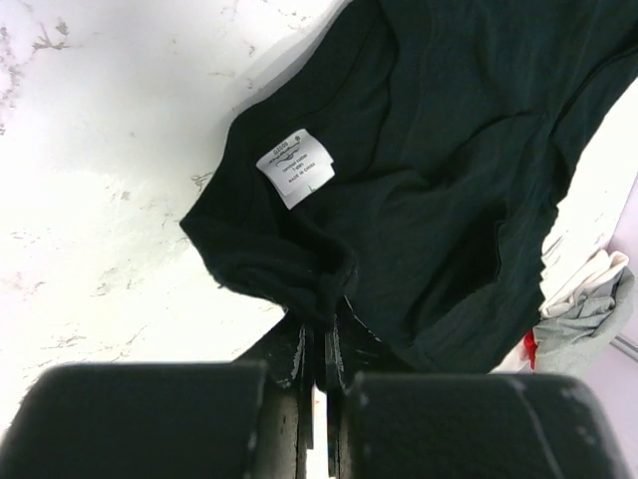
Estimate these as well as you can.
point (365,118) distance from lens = 20.6 cm.
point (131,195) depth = 15.7 cm.
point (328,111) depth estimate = 19.0 cm.
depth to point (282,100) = 17.4 cm.
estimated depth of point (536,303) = 60.1 cm.
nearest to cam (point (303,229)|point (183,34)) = Point (183,34).
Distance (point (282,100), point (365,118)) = 5.1 cm.
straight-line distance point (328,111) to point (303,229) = 5.9 cm.
